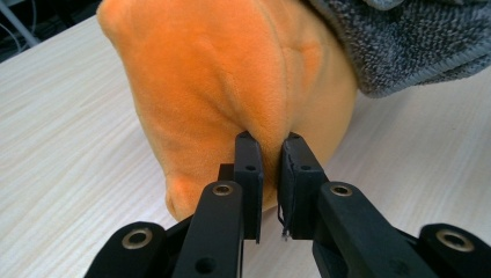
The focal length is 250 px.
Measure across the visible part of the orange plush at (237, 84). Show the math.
Real span ≈ 10.4 cm
Edges: (141, 121), (339, 47)
Span in the image = √((339 − 141)² + (121 − 47)²) = 211 px
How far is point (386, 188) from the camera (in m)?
0.168
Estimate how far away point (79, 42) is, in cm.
32.5
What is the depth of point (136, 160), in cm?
20.3
